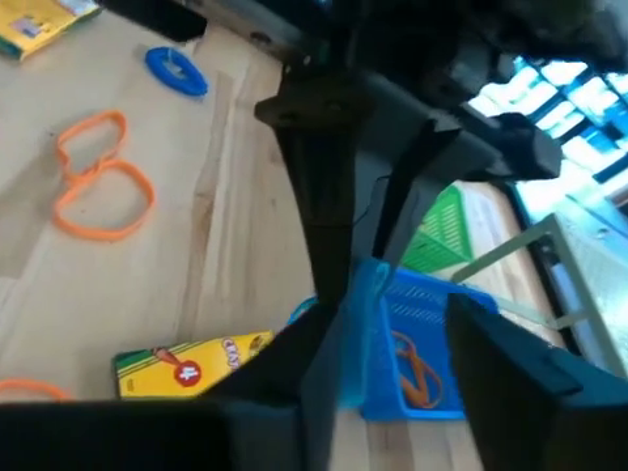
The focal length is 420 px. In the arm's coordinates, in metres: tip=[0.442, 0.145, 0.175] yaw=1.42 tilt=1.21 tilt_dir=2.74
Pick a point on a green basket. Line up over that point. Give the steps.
Green basket: pixel (438, 250)
Spot straight below the gripper: below the picture
Gap right in the picture ≈ 0.178 m
Gap up in the picture ≈ 0.220 m
Picture right, in the arm's axes = (cos(yaw), sin(yaw)) = (cos(1.42), sin(1.42)) = (0.150, 0.989)
Picture up, in the arm's axes = (-sin(yaw), cos(yaw)) = (-0.989, 0.150)
Move = gap right · picture right + gap up · picture up = 0.178 · (0.150, 0.989) + 0.220 · (-0.989, 0.150) = (-0.191, 0.209) m
New position = tip + move = (0.442, 0.145) + (-0.191, 0.209) = (0.251, 0.354) m
Distance to move = √((-0.191)² + 0.209²) = 0.283 m
Lined up already (within 0.02 m)? 0.283 ≥ 0.02, so no
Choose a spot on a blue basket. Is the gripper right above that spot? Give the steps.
Blue basket: pixel (412, 308)
Spot straight below the gripper: below the picture
Gap right in the picture ≈ 0.154 m
Gap up in the picture ≈ 0.155 m
Picture right, in the arm's axes = (cos(yaw), sin(yaw)) = (cos(1.42), sin(1.42)) = (0.150, 0.989)
Picture up, in the arm's axes = (-sin(yaw), cos(yaw)) = (-0.989, 0.150)
Move = gap right · picture right + gap up · picture up = 0.154 · (0.150, 0.989) + 0.155 · (-0.989, 0.150) = (-0.130, 0.176) m
New position = tip + move = (0.442, 0.145) + (-0.130, 0.176) = (0.312, 0.321) m
Distance to move = √((-0.130)² + 0.176²) = 0.219 m
Lined up (within 0.02 m)? 0.219 ≥ 0.02, so no
